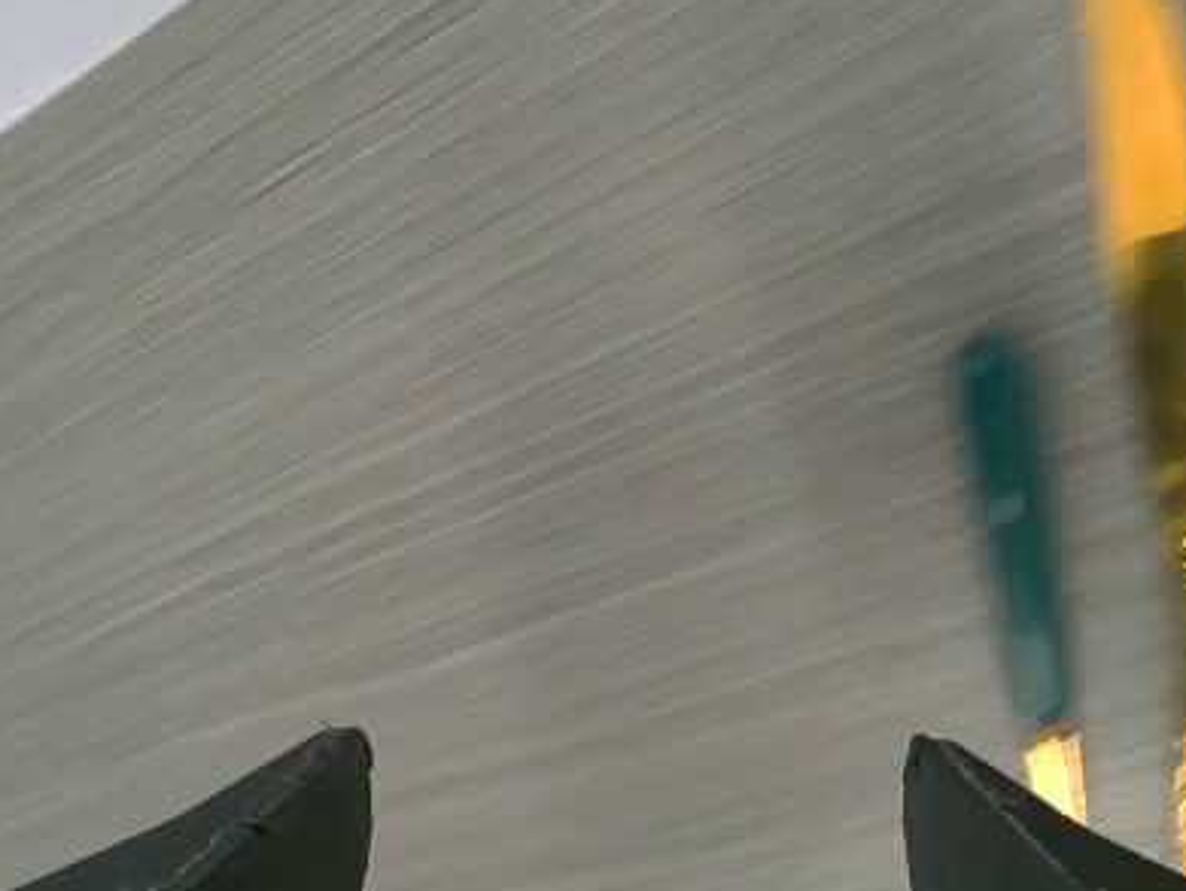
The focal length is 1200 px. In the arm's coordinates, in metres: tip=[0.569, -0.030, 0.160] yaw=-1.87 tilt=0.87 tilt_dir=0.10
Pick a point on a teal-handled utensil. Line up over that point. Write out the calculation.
Teal-handled utensil: at (995, 369)
Spot straight below the gripper: (893, 646)
Offset right in the image ≈ 0.022 m
Offset up in the image ≈ 0.062 m
Image right, in the arm's axes = (cos(yaw), sin(yaw)) = (cos(-1.87), sin(-1.87)) = (-0.295, -0.956)
Image up, in the arm's axes = (-sin(yaw), cos(yaw)) = (0.956, -0.295)
Move = offset right * image right + offset up * image up = 0.022 * (-0.295, -0.956) + 0.062 * (0.956, -0.295) = (0.053, -0.039) m
New position = tip + move = (0.569, -0.030) + (0.053, -0.039) = (0.622, -0.069) m
Distance to move = sqrt(0.053^2 + (-0.039)^2) = 0.066 m
Lined up already (within 0.02 m)? 0.066 >= 0.02, so no
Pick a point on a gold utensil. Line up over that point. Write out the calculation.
Gold utensil: at (1144, 89)
Spot straight below the gripper: (893, 646)
Offset right in the image ≈ 0.049 m
Offset up in the image ≈ 0.118 m
Image right, in the arm's axes = (cos(yaw), sin(yaw)) = (cos(-1.87), sin(-1.87)) = (-0.295, -0.956)
Image up, in the arm's axes = (-sin(yaw), cos(yaw)) = (0.956, -0.295)
Move = offset right * image right + offset up * image up = 0.049 * (-0.295, -0.956) + 0.118 * (0.956, -0.295) = (0.098, -0.082) m
New position = tip + move = (0.569, -0.030) + (0.098, -0.082) = (0.667, -0.112) m
Distance to move = sqrt(0.098^2 + (-0.082)^2) = 0.128 m
Lined up already (within 0.02 m)? 0.128 >= 0.02, so no
